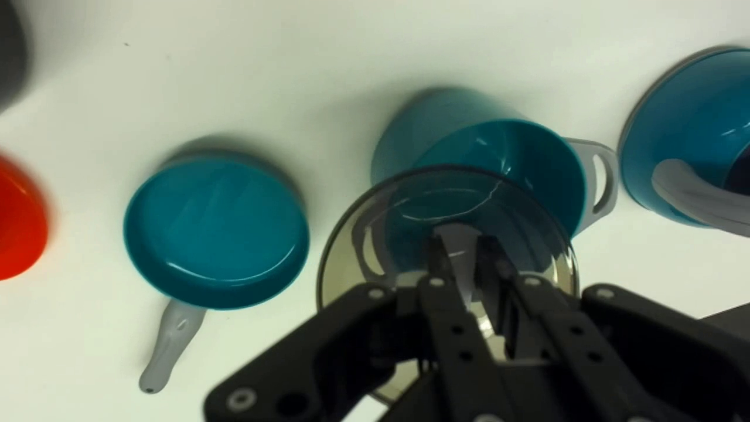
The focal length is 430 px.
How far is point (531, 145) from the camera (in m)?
0.270
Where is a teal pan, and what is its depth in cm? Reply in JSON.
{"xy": [217, 229], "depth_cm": 29.5}
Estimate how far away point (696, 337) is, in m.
0.101
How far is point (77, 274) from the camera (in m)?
0.301
